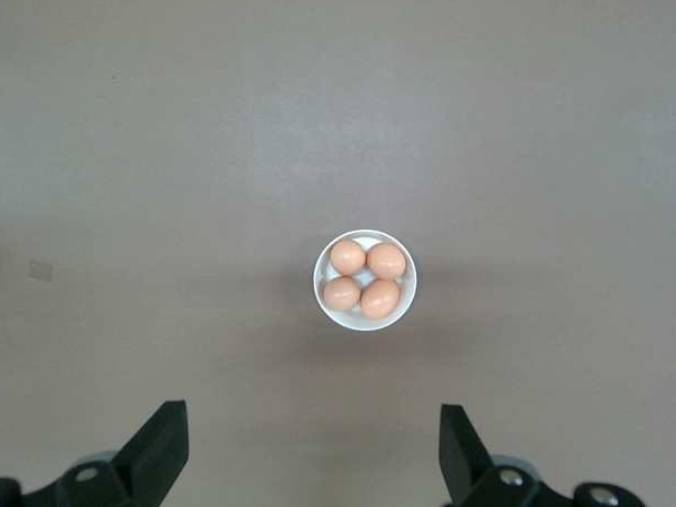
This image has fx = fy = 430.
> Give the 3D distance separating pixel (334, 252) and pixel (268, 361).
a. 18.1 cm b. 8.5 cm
a
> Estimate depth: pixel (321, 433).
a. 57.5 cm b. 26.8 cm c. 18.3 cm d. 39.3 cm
a
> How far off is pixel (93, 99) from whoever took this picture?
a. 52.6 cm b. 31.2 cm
a
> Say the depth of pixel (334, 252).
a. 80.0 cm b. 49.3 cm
b
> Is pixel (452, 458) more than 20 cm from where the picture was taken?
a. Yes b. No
b
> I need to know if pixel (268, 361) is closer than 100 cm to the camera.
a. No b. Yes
b
